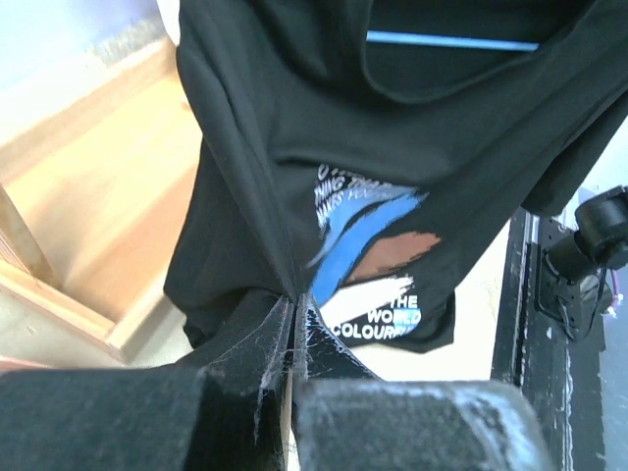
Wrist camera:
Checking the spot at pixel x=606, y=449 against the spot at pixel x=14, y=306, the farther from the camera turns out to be the spot at pixel x=606, y=449.
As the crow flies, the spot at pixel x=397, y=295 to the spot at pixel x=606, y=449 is 0.32 m.
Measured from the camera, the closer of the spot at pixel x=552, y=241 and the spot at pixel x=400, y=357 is the spot at pixel x=400, y=357.
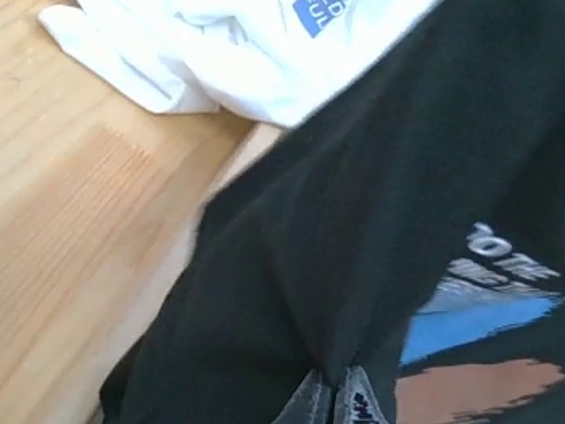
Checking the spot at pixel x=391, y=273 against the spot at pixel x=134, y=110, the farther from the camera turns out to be the spot at pixel x=134, y=110.
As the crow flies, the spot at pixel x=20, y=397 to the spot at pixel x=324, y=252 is 0.22 m.
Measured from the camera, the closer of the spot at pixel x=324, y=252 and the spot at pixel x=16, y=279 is the spot at pixel x=324, y=252.
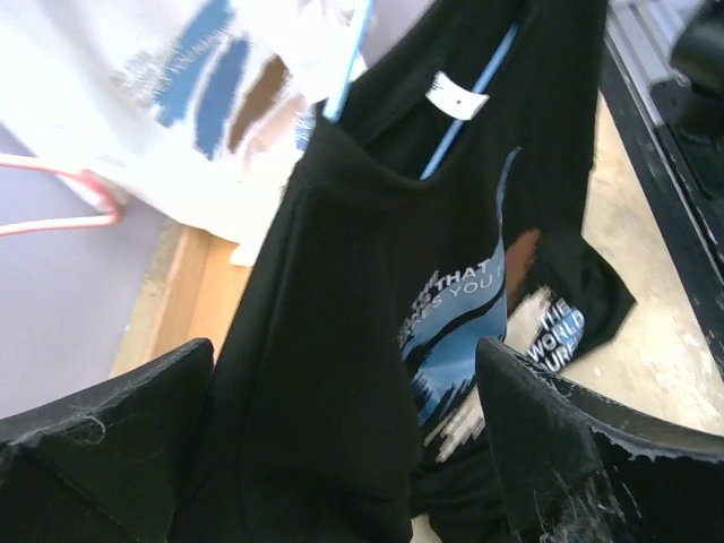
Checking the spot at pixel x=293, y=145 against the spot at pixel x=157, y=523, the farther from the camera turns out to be the spot at pixel x=293, y=145.
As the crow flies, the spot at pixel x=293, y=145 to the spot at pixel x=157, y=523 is 0.56 m.
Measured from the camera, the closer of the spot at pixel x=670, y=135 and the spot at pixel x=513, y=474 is the spot at pixel x=513, y=474.
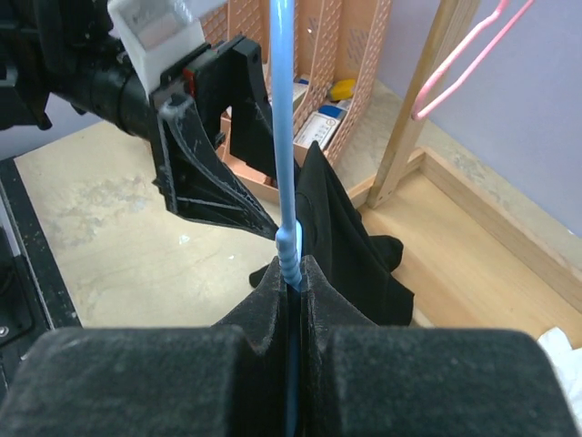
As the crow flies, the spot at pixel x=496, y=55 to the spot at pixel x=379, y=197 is 0.28 m.
